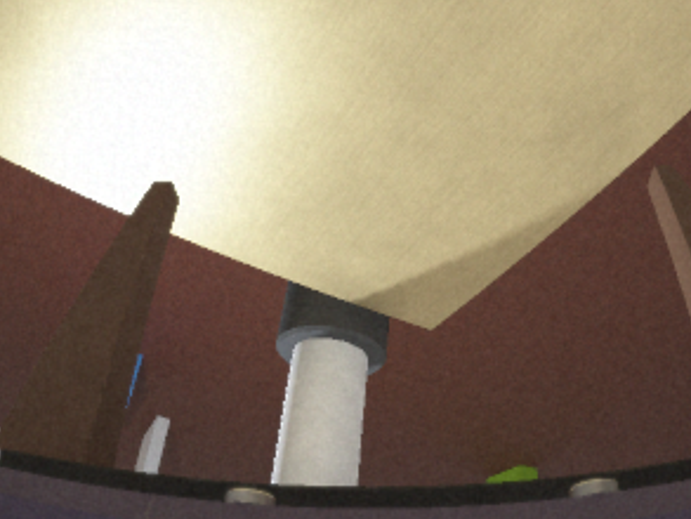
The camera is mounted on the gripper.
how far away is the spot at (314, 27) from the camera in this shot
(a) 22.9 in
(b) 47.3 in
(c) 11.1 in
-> c
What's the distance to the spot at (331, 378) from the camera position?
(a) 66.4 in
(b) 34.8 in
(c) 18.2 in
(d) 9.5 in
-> c
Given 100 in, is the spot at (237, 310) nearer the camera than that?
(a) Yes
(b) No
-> a
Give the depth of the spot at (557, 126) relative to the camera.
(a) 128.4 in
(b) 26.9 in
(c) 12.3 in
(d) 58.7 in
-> c
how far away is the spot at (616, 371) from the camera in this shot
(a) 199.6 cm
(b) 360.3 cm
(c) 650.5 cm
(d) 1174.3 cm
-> a
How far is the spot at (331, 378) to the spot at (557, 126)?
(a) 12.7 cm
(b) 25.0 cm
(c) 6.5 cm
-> b
